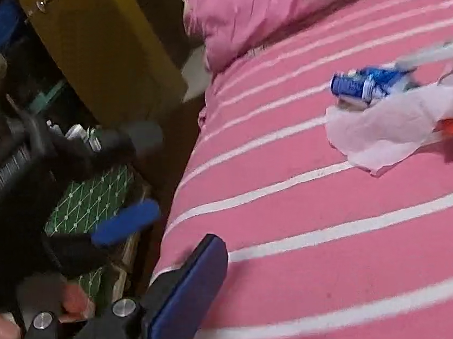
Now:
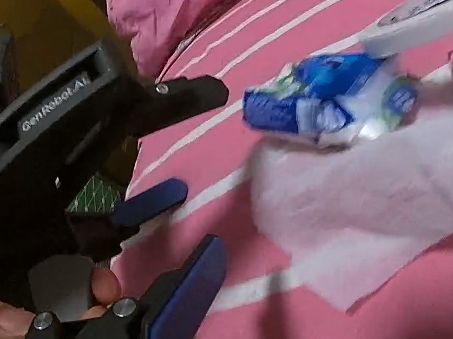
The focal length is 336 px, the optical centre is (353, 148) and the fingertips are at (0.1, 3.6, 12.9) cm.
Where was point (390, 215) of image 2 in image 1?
[404, 126]
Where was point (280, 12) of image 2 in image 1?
[338, 43]
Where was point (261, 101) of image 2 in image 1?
[344, 80]
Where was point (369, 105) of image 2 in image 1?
[397, 90]
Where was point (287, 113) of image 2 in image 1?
[358, 87]
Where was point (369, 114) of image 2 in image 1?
[396, 92]
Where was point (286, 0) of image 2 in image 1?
[341, 36]
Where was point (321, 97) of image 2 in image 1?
[375, 82]
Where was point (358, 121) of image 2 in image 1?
[391, 94]
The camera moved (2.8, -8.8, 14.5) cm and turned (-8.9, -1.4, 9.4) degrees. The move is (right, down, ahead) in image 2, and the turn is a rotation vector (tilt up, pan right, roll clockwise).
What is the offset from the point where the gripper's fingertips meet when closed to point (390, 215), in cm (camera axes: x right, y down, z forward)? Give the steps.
Same point in image 1: (404, 126)
Lens distortion: small
Corrected for the turn = (404, 126) rotated by (8.9, 1.4, -9.4) degrees = (405, 64)
Parallax in y = 64 - 215 = -151 px
Pixels from centre = 64 - 148 = -84 px
Depth = (focal length · move down - pixels from centre · move ahead) / parallax = (336 · (-8.8) - (-84) · 14.5) / (-151) = (-2956.8 - (-1218)) / (-151) = -1738.8 / (-151) = 11.5 cm
Right of the camera = (x - centre x) · depth / focal length = (390 - 353) · 11.5 / 336 = 1.3 cm
Down from the camera = (y - centre y) · depth / focal length = (215 - 148) · 11.5 / 336 = 2.3 cm
Offset = (right, down, depth) - fingertips = (1.3, 2.3, 11.5) - (0.1, 3.6, 12.9) = (1.2, -1.3, -1.4) cm
If I closed now, would that point be between the fingertips? maybe
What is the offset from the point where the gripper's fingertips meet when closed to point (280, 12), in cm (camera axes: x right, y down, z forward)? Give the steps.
Same point in image 1: (338, 43)
Lens distortion: too large to triangulate
Depth by eye ≈ 29.0 cm
Right of the camera ≈ -6.8 cm
Down from the camera ≈ -12.7 cm
Offset = (right, down, depth) - fingertips = (-6.8, -12.7, 29.0) - (0.1, 3.6, 12.9) = (-6.9, -16.3, 16.1) cm
If I closed now, would that point be between the fingertips? no
